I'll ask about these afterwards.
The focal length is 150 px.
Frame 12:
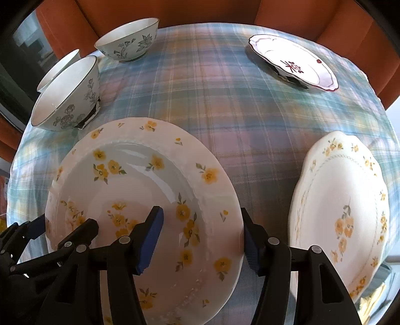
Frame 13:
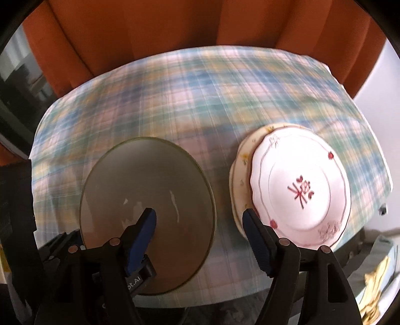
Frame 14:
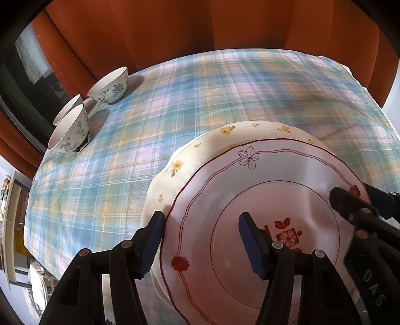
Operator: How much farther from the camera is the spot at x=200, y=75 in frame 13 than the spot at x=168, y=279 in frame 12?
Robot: 213 mm
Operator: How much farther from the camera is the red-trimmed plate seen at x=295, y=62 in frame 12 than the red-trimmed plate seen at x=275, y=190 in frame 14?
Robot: 72 mm
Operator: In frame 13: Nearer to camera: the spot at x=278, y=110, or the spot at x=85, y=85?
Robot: The spot at x=278, y=110
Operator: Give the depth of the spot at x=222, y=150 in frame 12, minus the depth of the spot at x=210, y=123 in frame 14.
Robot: -71 mm
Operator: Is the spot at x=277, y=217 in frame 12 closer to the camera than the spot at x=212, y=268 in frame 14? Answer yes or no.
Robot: No
